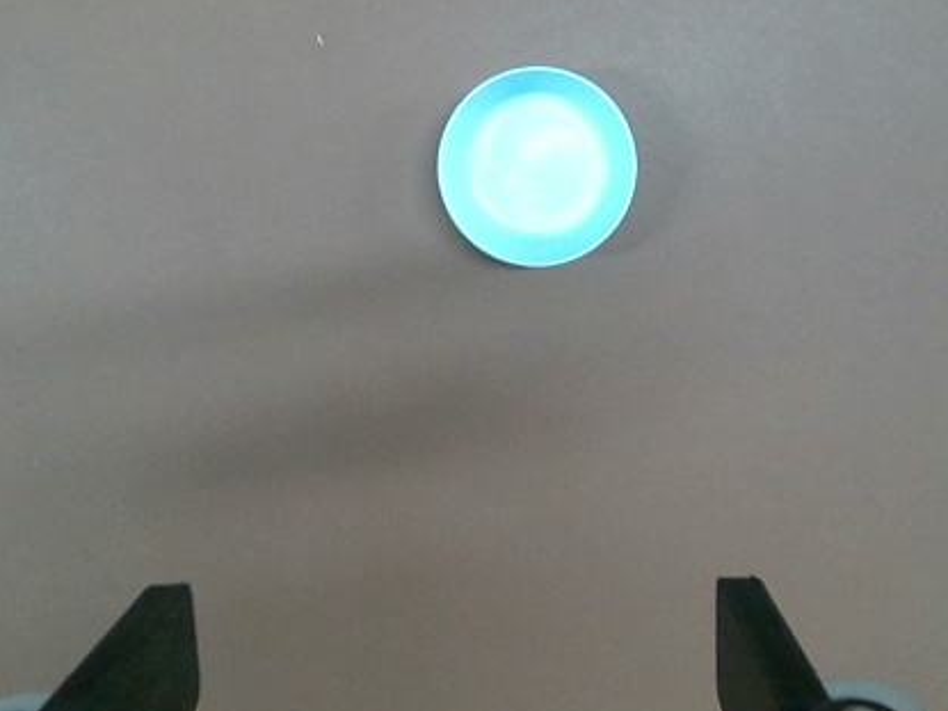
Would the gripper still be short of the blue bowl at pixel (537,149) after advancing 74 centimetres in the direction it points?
nope
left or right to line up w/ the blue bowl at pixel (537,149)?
right
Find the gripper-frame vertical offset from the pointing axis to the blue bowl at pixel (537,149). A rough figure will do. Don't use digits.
up nine centimetres
